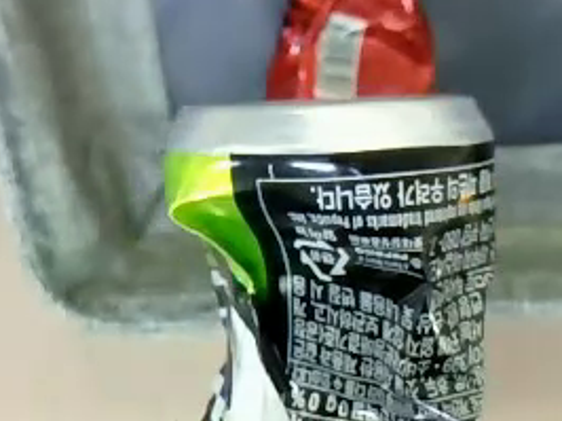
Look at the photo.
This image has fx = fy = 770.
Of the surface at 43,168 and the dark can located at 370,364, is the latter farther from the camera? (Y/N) N
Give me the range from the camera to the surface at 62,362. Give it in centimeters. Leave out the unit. 36.7
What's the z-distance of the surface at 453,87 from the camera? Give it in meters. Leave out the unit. 0.299
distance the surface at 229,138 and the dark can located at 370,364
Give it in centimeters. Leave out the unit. 3.5
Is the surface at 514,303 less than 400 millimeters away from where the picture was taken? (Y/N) Y
